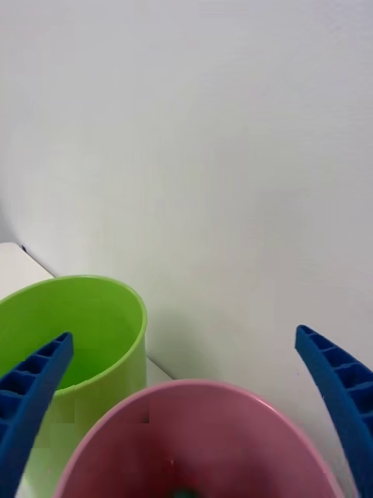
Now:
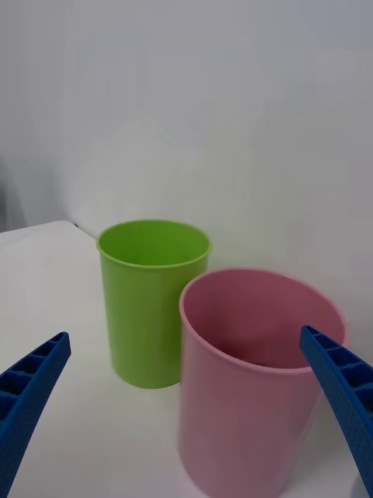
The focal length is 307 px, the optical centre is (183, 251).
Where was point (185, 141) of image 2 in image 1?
[117, 159]
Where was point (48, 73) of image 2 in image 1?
out of view
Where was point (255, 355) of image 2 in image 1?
[215, 485]
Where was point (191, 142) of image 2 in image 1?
[124, 161]
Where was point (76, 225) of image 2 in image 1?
[23, 248]
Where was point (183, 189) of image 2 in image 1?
[122, 221]
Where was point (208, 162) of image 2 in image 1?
[147, 189]
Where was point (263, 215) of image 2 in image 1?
[222, 268]
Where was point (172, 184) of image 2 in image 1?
[110, 213]
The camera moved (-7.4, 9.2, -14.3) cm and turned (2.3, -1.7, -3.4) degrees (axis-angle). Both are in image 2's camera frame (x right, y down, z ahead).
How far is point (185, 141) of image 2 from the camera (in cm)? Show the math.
In image 1: (117, 159)
Lens distortion: small
With the camera's turn undone = (117, 159) rotated by (-2.3, 1.7, 3.4) degrees = (132, 169)
Parallax in x = 132 - 185 = -53 px
Pixels from centre = 132 - 183 = -51 px
Depth = (focal length * move right - pixels from centre * move ahead) / parallax = (307 * (-7.4) - (-51) * (-14.3)) / (-53) = (-2271.8 - 729.3) / (-53) = -3001.1 / (-53) = 56.6 cm
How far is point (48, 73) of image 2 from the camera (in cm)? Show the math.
In image 1: out of view, so can't triangulate
Estimated depth: about 90.9 cm
